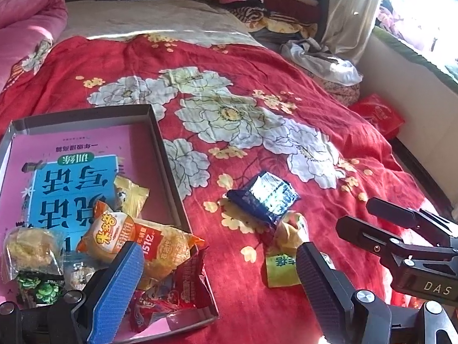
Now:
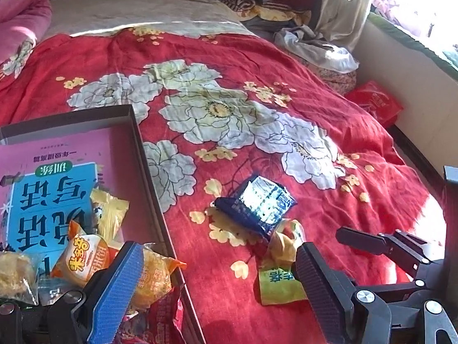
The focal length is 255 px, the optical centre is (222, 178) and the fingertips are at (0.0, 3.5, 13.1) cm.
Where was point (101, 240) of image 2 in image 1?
[127, 217]
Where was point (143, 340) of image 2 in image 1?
[166, 301]
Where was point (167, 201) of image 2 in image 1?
[183, 192]
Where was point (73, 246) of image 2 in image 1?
[101, 221]
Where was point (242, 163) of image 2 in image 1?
[252, 161]
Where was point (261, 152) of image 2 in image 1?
[269, 153]
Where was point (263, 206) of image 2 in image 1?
[271, 198]
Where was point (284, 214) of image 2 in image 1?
[289, 207]
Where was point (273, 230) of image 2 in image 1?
[279, 220]
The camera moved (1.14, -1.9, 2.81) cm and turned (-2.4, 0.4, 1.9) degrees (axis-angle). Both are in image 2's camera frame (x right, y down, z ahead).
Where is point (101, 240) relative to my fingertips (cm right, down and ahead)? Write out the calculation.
In image 1: (127, 217)
Lens distortion: too large to triangulate
Depth by eye ≈ 16.5 cm
Right of the camera ≈ -8.7 cm
Down from the camera ≈ 4.5 cm
From the fingertips = (right, down, depth) − fingertips = (-8.7, 4.5, 16.5) − (0.0, 3.5, 13.1) = (-8.7, 1.0, 3.4) cm
Would closing now pinch that exact spot? no
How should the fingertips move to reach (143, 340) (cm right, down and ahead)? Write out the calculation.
In image 1: (166, 301)
Lens distortion: too large to triangulate
Depth by eye ≈ 11.5 cm
Right of the camera ≈ -4.3 cm
Down from the camera ≈ 8.9 cm
From the fingertips = (right, down, depth) − fingertips = (-4.3, 8.9, 11.5) − (0.0, 3.5, 13.1) = (-4.3, 5.4, -1.6) cm
Would closing now pinch that exact spot? no
